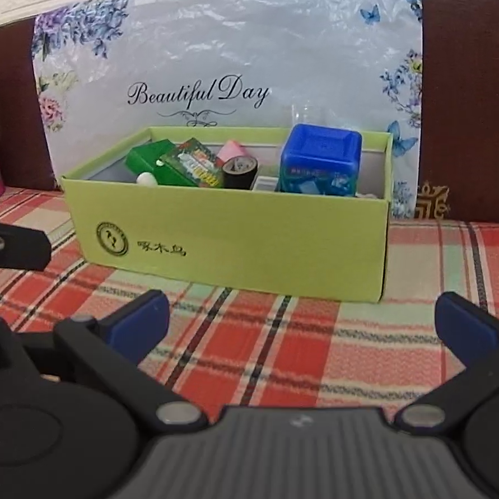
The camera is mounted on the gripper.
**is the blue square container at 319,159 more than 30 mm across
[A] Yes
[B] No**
A

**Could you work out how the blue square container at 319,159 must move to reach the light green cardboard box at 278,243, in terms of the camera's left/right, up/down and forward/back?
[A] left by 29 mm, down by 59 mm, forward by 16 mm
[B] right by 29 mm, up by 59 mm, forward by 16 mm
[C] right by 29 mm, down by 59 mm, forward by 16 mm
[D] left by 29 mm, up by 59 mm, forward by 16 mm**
A

